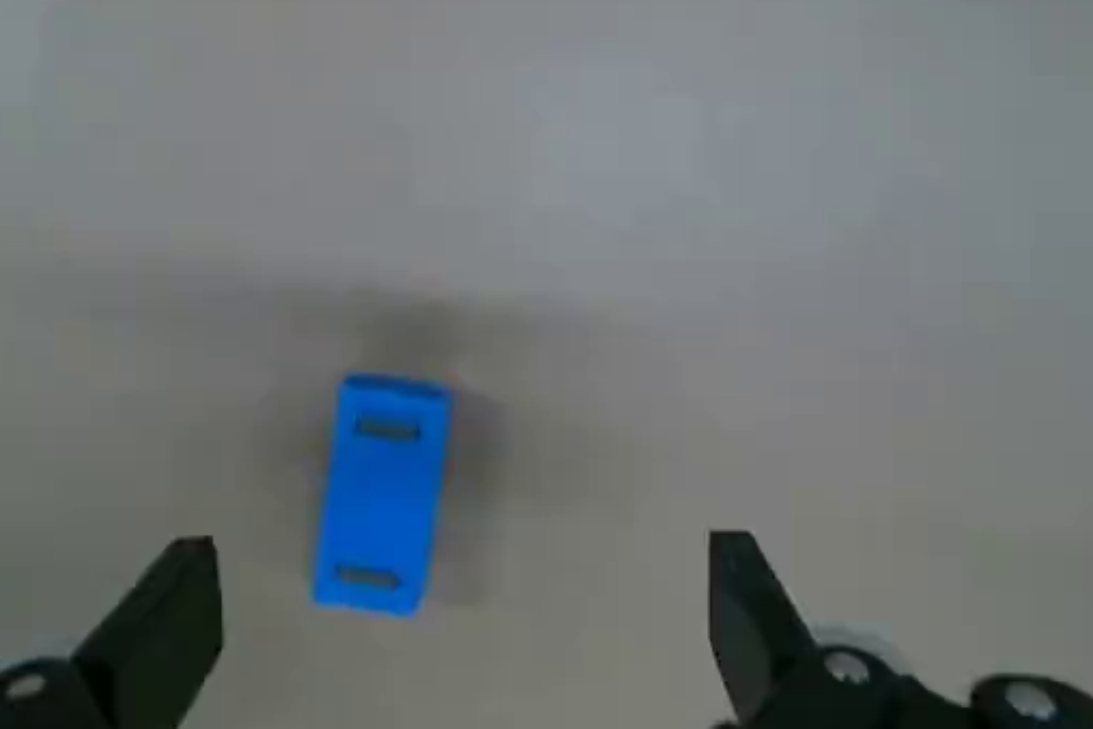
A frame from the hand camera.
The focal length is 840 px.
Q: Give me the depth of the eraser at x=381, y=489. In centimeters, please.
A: about 39.5 cm
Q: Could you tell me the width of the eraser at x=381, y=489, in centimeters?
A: about 5.4 cm
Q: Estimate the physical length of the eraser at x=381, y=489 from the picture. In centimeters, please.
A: about 11.3 cm
